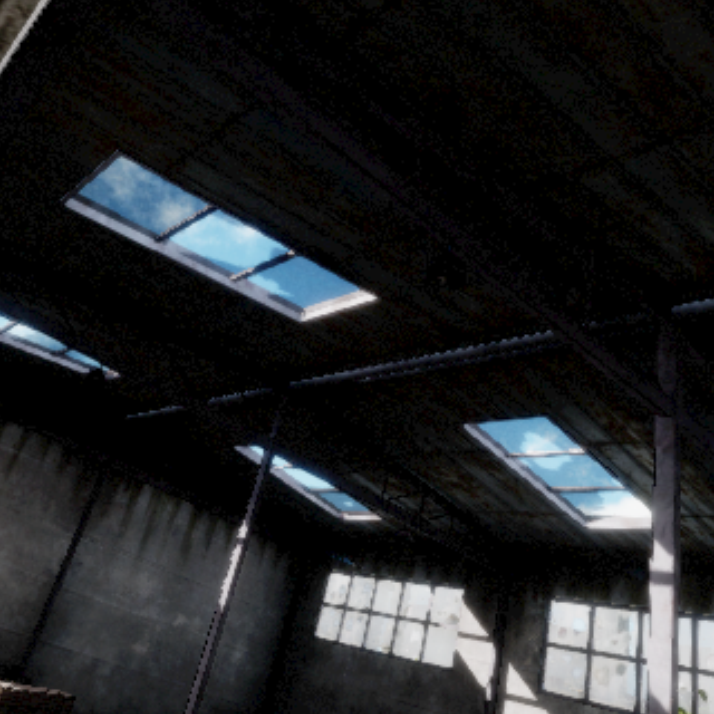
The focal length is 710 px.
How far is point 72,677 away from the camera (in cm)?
1931

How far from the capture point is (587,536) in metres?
17.2

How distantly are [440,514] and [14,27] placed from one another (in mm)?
19021

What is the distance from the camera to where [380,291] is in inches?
415

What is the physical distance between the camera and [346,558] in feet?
78.0

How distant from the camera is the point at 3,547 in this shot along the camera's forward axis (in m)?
18.4

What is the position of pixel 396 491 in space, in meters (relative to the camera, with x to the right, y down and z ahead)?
(0.86, 3.31, 18.94)

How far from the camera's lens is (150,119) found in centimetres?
739

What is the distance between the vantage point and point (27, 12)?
0.84m

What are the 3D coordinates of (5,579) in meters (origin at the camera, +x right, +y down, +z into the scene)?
(-9.20, 5.69, 18.40)

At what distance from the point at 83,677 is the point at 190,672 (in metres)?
3.31

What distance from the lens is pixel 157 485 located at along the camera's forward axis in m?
21.5

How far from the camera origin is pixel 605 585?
17594mm

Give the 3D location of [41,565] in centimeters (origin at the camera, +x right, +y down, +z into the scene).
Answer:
(-854, 551, 1906)
